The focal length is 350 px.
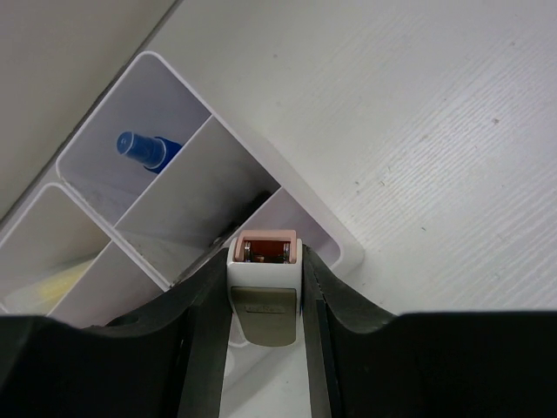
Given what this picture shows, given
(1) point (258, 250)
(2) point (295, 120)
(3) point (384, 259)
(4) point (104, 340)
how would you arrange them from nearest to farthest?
(4) point (104, 340) → (1) point (258, 250) → (3) point (384, 259) → (2) point (295, 120)

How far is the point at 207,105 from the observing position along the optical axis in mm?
186

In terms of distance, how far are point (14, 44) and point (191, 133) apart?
253 millimetres

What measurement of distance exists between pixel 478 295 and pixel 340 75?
194 millimetres

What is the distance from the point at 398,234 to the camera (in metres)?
0.247

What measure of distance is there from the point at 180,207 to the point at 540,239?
0.231 m

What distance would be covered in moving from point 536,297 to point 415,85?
16.4 centimetres

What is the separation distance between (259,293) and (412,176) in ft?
0.629

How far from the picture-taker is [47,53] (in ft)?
1.184

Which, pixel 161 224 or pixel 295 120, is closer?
pixel 161 224

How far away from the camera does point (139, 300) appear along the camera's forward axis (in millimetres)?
274

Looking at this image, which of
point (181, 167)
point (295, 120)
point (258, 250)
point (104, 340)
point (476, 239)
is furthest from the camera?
point (295, 120)

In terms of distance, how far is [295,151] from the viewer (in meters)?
0.289

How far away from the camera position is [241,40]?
0.331 meters

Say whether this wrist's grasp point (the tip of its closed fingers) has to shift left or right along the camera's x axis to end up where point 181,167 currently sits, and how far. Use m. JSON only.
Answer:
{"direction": "left", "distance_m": 0.053}

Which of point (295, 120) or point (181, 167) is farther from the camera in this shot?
point (295, 120)

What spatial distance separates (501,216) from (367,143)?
0.104 metres

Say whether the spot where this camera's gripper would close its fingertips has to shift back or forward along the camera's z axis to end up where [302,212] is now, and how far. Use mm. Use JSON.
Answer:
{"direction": "forward", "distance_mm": 83}

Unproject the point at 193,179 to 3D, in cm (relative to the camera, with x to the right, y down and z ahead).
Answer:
(-5.5, -2.0, 21.8)

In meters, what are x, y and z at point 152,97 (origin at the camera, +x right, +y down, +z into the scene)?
(-0.077, -0.069, 0.207)

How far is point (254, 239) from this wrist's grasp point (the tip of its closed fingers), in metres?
0.019

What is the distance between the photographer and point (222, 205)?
261 millimetres

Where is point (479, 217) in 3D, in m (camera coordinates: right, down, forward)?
(0.132, 0.004, 0.227)

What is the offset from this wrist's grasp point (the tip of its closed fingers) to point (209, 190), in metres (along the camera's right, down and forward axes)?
(-0.044, -0.034, 0.088)

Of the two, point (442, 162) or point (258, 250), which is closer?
point (258, 250)

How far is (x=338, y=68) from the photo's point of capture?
0.284 meters

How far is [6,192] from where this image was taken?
1.491 feet
